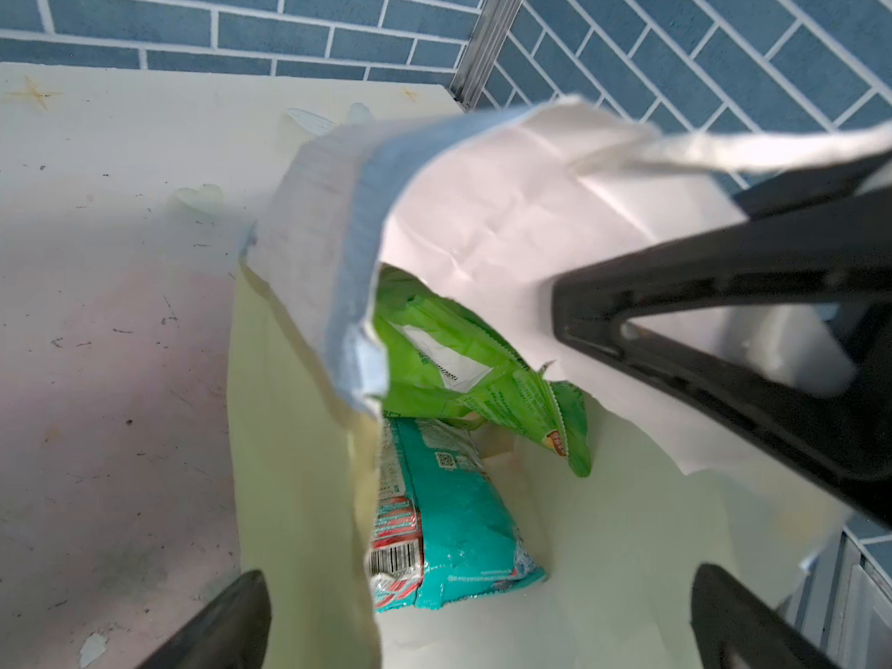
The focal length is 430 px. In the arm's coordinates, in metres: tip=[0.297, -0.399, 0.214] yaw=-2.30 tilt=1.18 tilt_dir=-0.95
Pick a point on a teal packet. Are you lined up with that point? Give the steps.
Teal packet: pixel (446, 553)
Where the gripper would land if it went straight down: (298, 654)
Offset right in the picture: about 0.063 m
Offset up in the picture: about 0.043 m
Picture right, in the arm's axes = (cos(yaw), sin(yaw)) = (cos(-2.30), sin(-2.30)) = (-0.666, -0.746)
Picture up, in the arm's axes = (-sin(yaw), cos(yaw)) = (0.746, -0.666)
Move = offset right * picture right + offset up * picture up = 0.063 * (-0.666, -0.746) + 0.043 * (0.746, -0.666) = (-0.010, -0.076) m
Goal = tip + move = (0.297, -0.399) + (-0.010, -0.076) = (0.287, -0.475) m
Length of the move = sqrt((-0.010)^2 + (-0.076)^2) = 0.077 m
Lined up (within 0.02 m)? 0.077 >= 0.02, so no
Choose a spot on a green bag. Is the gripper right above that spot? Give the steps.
Green bag: pixel (459, 372)
Where the gripper would land if it went straight down: (298, 654)
Offset right in the picture: about 0.035 m
Offset up in the picture: about 0.110 m
Picture right, in the arm's axes = (cos(yaw), sin(yaw)) = (cos(-2.30), sin(-2.30)) = (-0.666, -0.746)
Picture up, in the arm's axes = (-sin(yaw), cos(yaw)) = (0.746, -0.666)
Move = offset right * picture right + offset up * picture up = 0.035 * (-0.666, -0.746) + 0.110 * (0.746, -0.666) = (0.059, -0.099) m
Goal = tip + move = (0.297, -0.399) + (0.059, -0.099) = (0.356, -0.498) m
Length of the move = sqrt(0.059^2 + (-0.099)^2) = 0.115 m
Lined up (within 0.02 m)? 0.115 >= 0.02, so no
